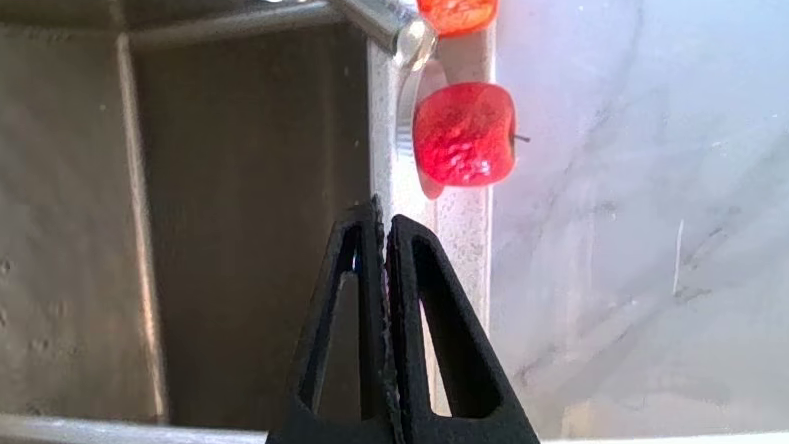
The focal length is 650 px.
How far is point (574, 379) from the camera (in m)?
0.565
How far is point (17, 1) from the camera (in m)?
0.373
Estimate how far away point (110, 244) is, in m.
0.533
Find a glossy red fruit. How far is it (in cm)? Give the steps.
Location: (462, 126)
Opposite edges: (464, 83), (464, 185)
Size in the image = 185 - 83 = 102 px
Real size ≈ 7.5 cm
Depth = focal length * real size / size in the image = 650 * 7.5 / 102 = 47.8 cm
